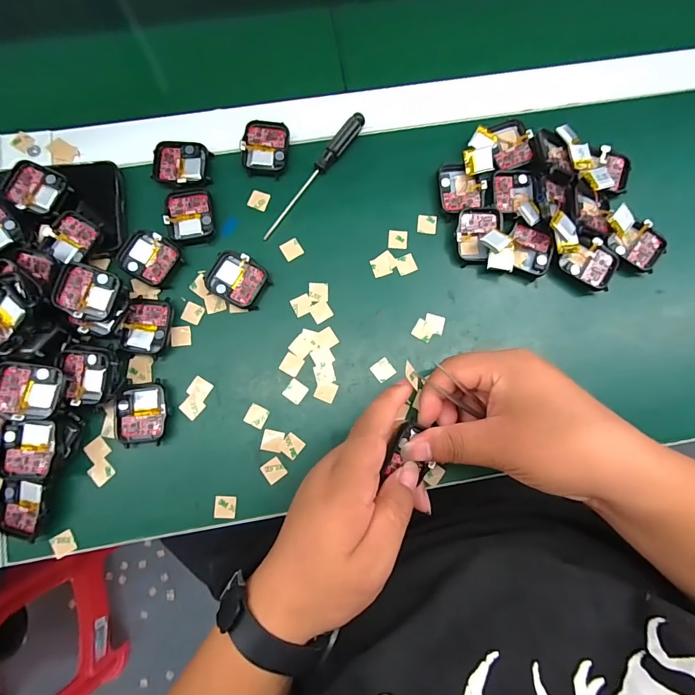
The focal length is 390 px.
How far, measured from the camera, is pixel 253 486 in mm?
294

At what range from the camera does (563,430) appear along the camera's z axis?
8.67 inches

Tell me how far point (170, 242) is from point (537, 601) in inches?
14.02

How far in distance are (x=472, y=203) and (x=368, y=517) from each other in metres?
0.26

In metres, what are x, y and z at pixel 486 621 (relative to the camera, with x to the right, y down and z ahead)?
(0.084, 0.165, 0.237)

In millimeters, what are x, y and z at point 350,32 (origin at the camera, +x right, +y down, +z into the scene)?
(7, -774, 967)

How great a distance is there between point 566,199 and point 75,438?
0.43 metres

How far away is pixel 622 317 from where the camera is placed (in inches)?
12.61

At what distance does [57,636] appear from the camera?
1.00m

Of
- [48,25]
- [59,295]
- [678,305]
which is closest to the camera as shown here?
[59,295]

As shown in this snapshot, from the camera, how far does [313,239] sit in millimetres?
326

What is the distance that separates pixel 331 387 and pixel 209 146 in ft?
0.73

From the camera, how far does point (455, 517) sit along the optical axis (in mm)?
318

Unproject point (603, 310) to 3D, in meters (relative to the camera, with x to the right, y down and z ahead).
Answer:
(0.207, -0.030, 0.320)

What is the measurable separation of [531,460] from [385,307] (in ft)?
0.51

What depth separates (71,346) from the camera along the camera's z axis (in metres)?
0.29

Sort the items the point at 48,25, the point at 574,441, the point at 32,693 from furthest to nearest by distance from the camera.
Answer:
1. the point at 32,693
2. the point at 48,25
3. the point at 574,441

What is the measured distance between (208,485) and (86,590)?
79.4cm

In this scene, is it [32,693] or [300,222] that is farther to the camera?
[32,693]

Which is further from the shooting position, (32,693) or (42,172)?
(32,693)

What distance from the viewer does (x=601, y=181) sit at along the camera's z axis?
1.062 feet

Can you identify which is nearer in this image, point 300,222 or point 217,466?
point 217,466

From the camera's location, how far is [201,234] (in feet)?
1.04
